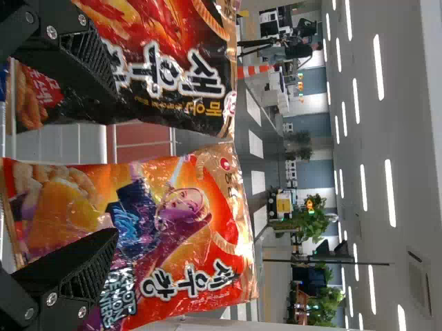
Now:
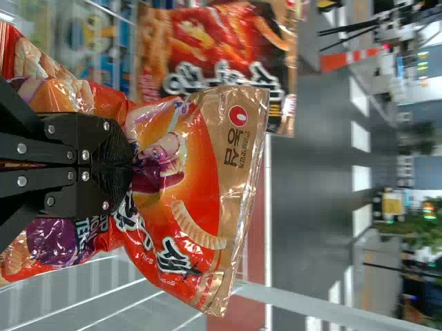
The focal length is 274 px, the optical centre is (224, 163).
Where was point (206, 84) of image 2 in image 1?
[130, 70]
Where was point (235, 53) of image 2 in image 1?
[167, 34]
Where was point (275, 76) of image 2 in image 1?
[216, 69]
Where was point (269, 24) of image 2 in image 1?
[208, 7]
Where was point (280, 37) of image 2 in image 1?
[221, 24]
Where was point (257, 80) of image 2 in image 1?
[197, 71]
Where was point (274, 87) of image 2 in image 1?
[215, 82]
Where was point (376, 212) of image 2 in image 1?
[271, 212]
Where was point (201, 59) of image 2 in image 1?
[123, 37]
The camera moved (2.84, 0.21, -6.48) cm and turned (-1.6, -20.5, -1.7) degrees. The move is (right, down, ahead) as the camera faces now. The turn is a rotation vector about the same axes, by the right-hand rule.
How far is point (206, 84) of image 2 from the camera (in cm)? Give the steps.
Same point in image 1: (130, 70)
Lens distortion: small
With the camera's turn undone = (130, 70) rotated by (1.6, 20.5, 1.7) degrees = (234, 65)
Disparity in x = 234 − 206 = 28 px
Pixels from centre = 234 − 224 = 10 px
Depth = (focal length × move right − pixels from centre × move ahead) / disparity = (274 × 2.84 − 10 × (-6.48)) / 28 = (778.16 − (-64.8)) / 28 = 842.96 / 28 = 30.1 cm
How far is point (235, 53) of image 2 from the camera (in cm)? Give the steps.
Same point in image 1: (167, 34)
Lens distortion: small
With the camera's turn undone = (167, 34) rotated by (1.6, 20.5, 1.7) degrees = (270, 25)
Disparity in x = 270 − 235 = 35 px
Pixels from centre = 270 − 224 = 46 px
Depth = (focal length × move right − pixels from centre × move ahead) / disparity = (274 × 2.84 − 46 × (-6.48)) / 35 = (778.16 − (-298.08)) / 35 = 1076.24 / 35 = 30.7 cm
